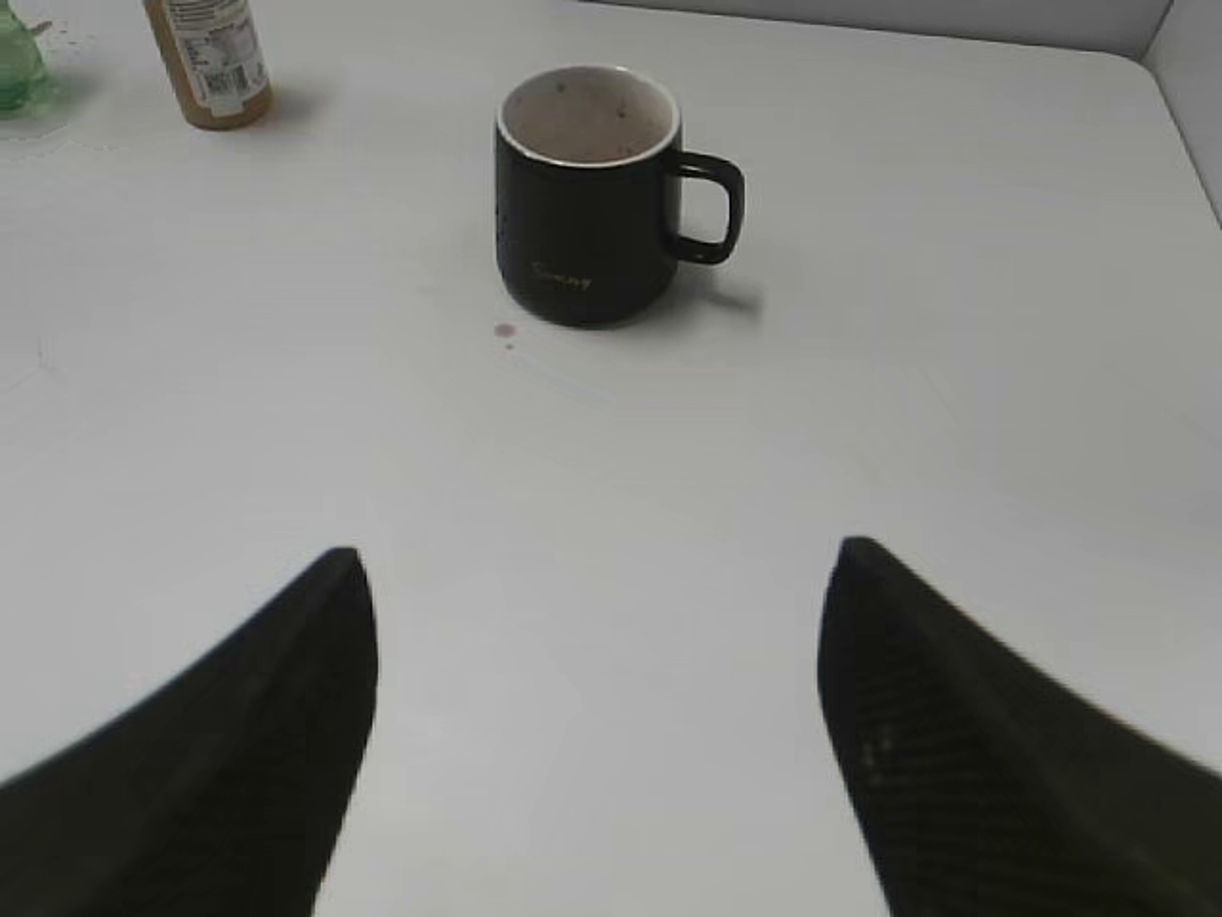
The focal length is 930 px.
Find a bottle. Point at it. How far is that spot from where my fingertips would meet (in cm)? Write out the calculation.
Where the fingertips would meet: pixel (606, 620), depth ~ 12.1 cm
Bottle: pixel (205, 37), depth ~ 48.5 cm
Ahead = object depth - fingertip depth = 48.5 - 12.1 = 36.4 cm
Right of the fingertips ~ -20.9 cm
Down from the fingertips ~ -22.4 cm
Straight-line distance = sqrt(ahead**2 + right**2 + down**2) = sqrt(36.4**2 + (-20.9)**2 + (-22.4)**2) = 47.6 cm
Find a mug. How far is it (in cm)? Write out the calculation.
Position in the image: (554, 190)
Edge pixels: (620, 67), (620, 321)
Span in the image = 321 - 67 = 254 px
Real span ~ 11.5 cm
Depth = focal length * real span / span in the image = 930 * 11.5 / 254 = 42.1 cm
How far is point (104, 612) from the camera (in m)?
0.349
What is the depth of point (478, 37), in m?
0.602
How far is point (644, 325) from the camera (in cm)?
44.8
